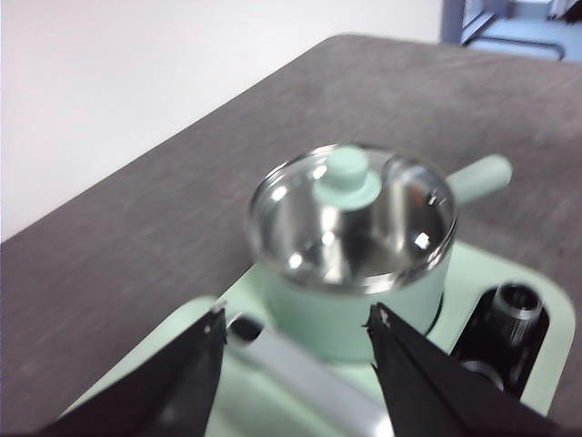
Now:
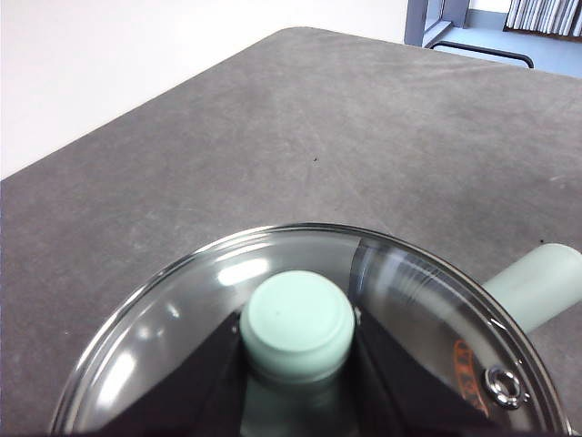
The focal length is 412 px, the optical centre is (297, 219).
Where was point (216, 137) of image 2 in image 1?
[284, 122]
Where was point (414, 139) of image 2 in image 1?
[431, 116]
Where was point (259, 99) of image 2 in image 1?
[313, 93]
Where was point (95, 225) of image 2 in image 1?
[209, 180]
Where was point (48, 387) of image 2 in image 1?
[199, 263]
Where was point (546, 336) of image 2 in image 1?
[510, 232]
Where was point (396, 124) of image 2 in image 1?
[418, 105]
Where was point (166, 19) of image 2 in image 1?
[245, 38]
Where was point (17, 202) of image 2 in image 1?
[155, 169]
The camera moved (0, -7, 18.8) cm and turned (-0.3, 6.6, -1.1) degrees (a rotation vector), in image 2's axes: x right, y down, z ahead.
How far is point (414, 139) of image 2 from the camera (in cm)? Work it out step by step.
Same point in image 1: (431, 116)
Lens distortion: small
Without the rotation = (431, 116) rotated by (0.3, -6.6, 1.1) degrees = (382, 119)
Parallax in x = 382 - 414 = -32 px
Pixels from centre = 382 - 297 = 85 px
Depth = (focal length × move right - pixels from centre × move ahead) / parallax = (412 × 0 - 85 × 18.8) / (-32) = (0 - 1598) / (-32) = -1598 / (-32) = 49.9 cm
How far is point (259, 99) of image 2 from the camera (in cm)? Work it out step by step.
Same point in image 1: (313, 93)
Lens distortion: small
Without the rotation = (313, 93) rotated by (0.3, -6.6, 1.1) degrees = (268, 90)
Parallax in x = 268 - 259 = 9 px, too small to triangulate
Depth ≈ 60.0 cm
